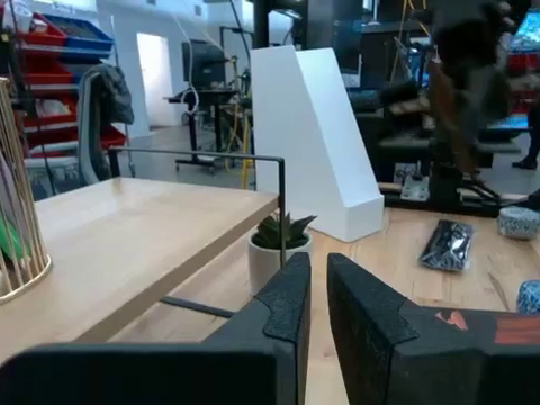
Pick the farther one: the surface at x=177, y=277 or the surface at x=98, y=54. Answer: The surface at x=98, y=54
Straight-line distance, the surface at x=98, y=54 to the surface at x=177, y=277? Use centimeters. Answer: 429.8 centimetres
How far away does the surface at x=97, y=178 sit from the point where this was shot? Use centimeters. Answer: 178.3 centimetres
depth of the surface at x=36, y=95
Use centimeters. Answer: 339.6 centimetres
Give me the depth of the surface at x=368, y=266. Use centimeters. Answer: 49.7 centimetres
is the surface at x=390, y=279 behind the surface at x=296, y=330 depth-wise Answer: Yes
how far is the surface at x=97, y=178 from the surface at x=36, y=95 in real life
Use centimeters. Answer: 223.7 centimetres
